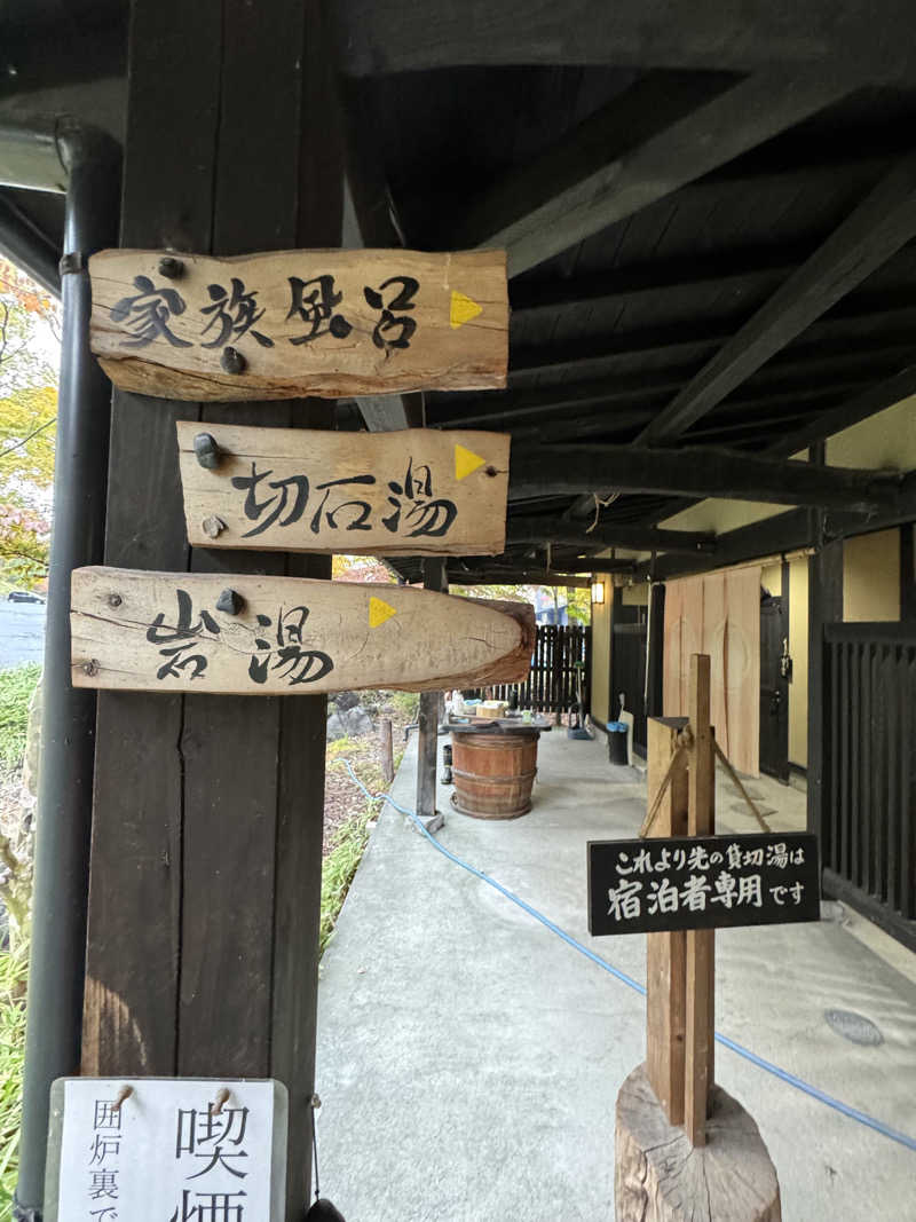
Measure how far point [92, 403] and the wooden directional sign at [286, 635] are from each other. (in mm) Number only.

506

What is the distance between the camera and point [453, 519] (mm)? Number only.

825

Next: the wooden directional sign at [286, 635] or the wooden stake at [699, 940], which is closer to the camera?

wooden directional sign

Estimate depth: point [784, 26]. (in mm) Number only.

902

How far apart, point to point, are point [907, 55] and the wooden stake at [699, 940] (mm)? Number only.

1445

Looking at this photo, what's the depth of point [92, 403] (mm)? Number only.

977

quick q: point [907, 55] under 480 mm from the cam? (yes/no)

No.

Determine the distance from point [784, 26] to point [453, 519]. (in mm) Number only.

830

